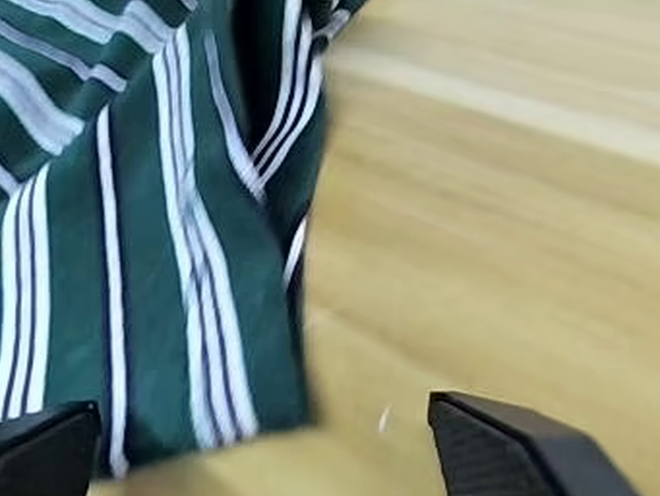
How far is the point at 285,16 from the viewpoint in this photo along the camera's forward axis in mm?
154

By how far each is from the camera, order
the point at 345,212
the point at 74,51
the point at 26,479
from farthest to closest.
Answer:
the point at 74,51
the point at 345,212
the point at 26,479

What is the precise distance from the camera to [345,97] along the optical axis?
167 mm

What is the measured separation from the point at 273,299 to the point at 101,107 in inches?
3.63

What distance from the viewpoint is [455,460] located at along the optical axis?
0.086 meters

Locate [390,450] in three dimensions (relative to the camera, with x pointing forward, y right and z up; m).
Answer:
(0.107, 0.011, -0.038)

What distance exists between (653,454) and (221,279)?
0.090m

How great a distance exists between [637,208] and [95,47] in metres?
0.163

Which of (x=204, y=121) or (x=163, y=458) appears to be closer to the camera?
(x=163, y=458)

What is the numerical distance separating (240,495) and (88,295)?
0.196 ft

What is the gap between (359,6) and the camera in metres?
0.190

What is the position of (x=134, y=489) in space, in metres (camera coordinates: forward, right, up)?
(0.108, -0.038, -0.047)

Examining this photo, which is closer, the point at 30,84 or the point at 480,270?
the point at 480,270

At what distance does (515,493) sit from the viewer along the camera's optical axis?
7.1 cm

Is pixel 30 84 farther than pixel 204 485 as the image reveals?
Yes

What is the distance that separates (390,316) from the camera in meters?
0.125

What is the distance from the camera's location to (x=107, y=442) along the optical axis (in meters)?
0.113

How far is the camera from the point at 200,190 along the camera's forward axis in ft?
0.465

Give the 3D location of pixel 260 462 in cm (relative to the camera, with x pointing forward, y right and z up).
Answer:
(10.8, -1.3, -4.1)

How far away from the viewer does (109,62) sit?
0.186m

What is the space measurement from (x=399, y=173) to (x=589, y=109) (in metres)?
0.048

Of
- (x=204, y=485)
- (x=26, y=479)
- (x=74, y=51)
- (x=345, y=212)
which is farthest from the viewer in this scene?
(x=74, y=51)

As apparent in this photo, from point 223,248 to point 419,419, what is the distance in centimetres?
5.7
